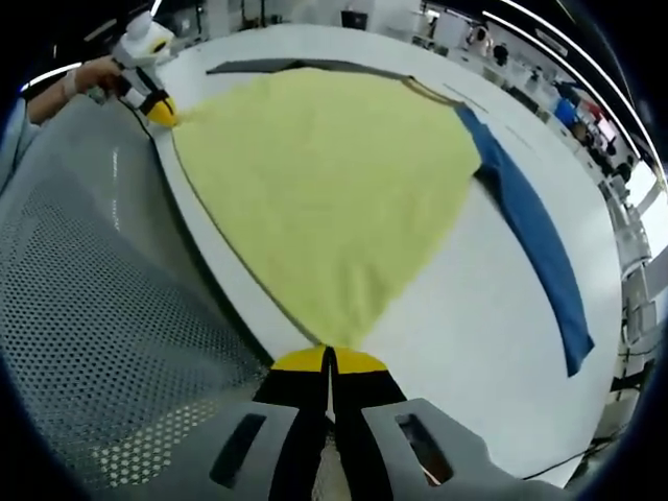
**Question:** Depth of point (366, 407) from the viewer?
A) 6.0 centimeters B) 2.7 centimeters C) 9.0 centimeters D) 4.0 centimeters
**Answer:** A)

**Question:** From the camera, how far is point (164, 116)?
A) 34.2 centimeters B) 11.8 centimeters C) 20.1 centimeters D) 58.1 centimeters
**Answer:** C)

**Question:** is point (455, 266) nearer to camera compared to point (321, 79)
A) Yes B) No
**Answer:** A)

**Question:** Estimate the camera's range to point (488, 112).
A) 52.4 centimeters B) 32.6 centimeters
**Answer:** B)

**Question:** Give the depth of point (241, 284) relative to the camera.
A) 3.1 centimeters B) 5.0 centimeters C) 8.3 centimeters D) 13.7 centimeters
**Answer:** D)

